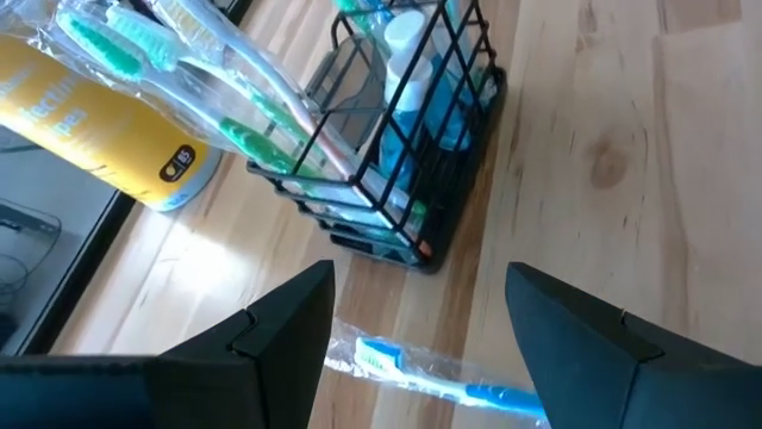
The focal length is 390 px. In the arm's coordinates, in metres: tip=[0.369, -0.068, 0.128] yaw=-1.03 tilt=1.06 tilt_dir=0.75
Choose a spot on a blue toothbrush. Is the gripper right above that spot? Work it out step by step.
Blue toothbrush: pixel (438, 384)
Going straight down, the gripper lands at: (483, 384)
Offset right in the image ≈ -0.023 m
Offset up in the image ≈ 0.003 m
Image right, in the arm's axes = (cos(yaw), sin(yaw)) = (cos(-1.03), sin(-1.03)) = (0.515, -0.857)
Image up, in the arm's axes = (-sin(yaw), cos(yaw)) = (0.857, 0.515)
Move = offset right × image right + offset up × image up = -0.023 × (0.515, -0.857) + 0.003 × (0.857, 0.515) = (-0.009, 0.021) m
Goal = tip + move = (0.369, -0.068) + (-0.009, 0.021) = (0.360, -0.047) m
Length of the move = √((-0.009)² + 0.021²) = 0.023 m
Lined up (within 0.02 m)? 0.023 ≥ 0.02, so no
